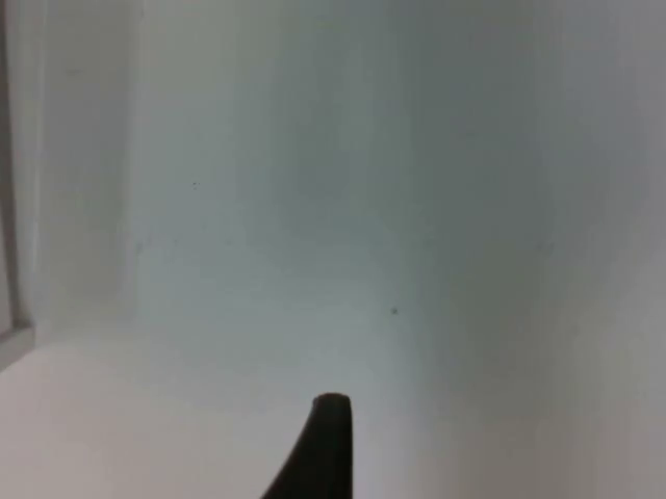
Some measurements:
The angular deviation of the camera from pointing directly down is 7°.
